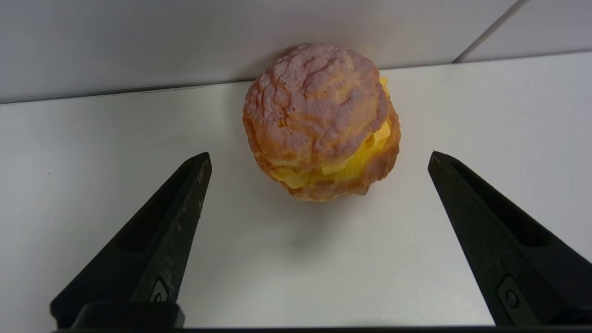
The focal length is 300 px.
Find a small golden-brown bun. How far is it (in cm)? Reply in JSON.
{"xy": [317, 111], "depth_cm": 12.3}
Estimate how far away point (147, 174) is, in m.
0.19
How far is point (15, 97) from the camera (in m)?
0.19
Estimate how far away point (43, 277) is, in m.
0.18
